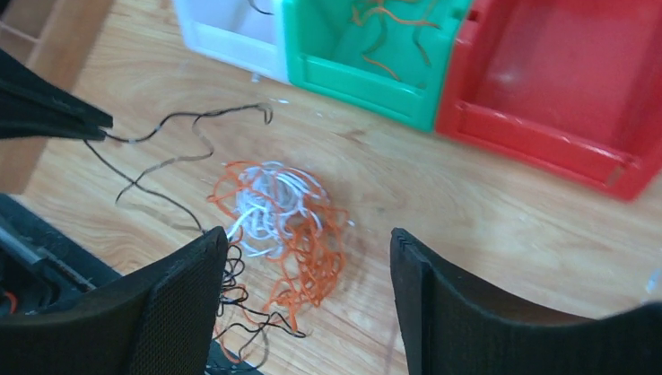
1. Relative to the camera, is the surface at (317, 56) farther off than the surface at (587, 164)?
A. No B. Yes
B.
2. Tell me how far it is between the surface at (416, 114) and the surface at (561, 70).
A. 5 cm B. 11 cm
B.
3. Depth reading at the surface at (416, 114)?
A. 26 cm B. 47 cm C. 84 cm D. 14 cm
A.
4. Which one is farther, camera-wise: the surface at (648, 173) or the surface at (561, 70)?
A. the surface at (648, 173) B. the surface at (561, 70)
B.
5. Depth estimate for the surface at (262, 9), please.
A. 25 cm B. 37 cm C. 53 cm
B.
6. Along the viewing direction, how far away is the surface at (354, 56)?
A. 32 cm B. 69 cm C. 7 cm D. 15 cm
A.
